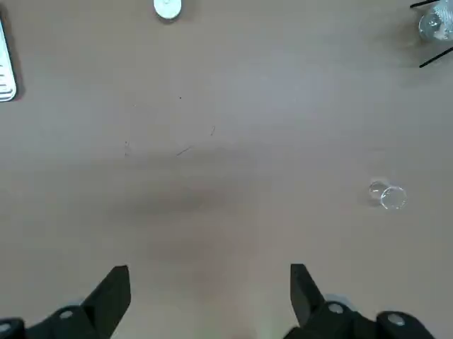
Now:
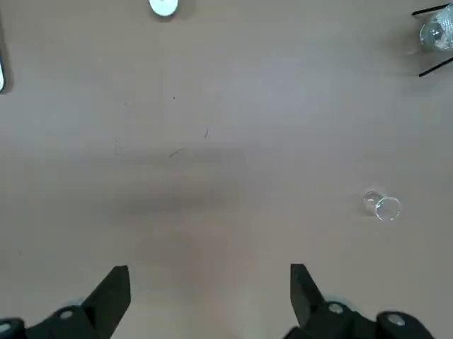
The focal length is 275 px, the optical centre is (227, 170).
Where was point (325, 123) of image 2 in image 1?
[328, 117]
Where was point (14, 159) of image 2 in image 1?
[27, 163]
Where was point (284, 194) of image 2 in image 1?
[290, 188]
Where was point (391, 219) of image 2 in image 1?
[397, 208]
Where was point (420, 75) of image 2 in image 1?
[420, 67]
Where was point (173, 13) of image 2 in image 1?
[177, 16]
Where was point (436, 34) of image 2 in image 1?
[434, 25]
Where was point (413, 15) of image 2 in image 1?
[411, 7]
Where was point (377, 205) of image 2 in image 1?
[382, 196]
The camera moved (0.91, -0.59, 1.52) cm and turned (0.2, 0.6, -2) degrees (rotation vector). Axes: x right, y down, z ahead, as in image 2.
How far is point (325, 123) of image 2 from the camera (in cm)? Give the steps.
In image 1: (328, 117)
Lens distortion: small
With the camera's turn undone = (328, 117) rotated by (-0.2, -0.6, 2) degrees = (326, 122)
Disparity in x = 326 - 325 = 1 px, too small to triangulate
Depth by eye ≈ 57.0 cm
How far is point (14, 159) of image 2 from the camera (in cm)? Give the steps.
In image 1: (27, 163)
Lens distortion: small
With the camera's turn undone = (27, 163) rotated by (-0.2, -0.6, 2) degrees = (23, 157)
Disparity in x = 23 - 14 = 9 px, too small to triangulate
Depth by eye ≈ 60.3 cm
